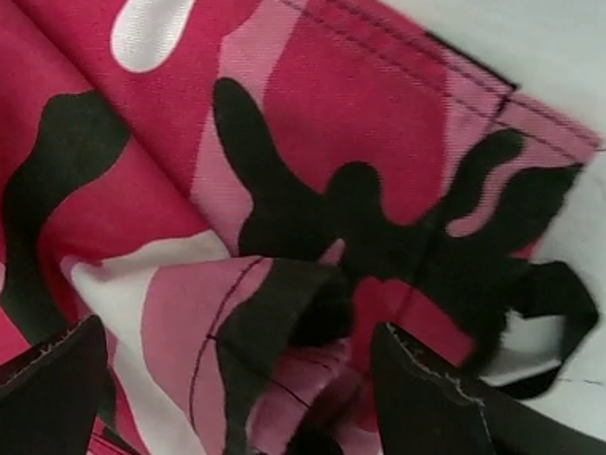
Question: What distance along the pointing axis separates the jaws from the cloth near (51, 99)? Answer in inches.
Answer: 2.6

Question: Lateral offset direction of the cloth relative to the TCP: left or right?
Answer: left

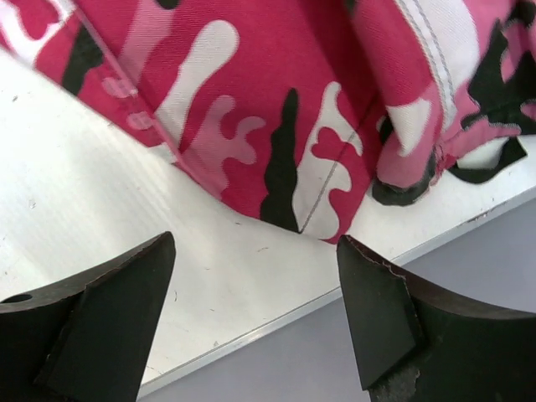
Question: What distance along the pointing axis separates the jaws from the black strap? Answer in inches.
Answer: 2.9

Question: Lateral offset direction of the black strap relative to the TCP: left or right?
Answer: right

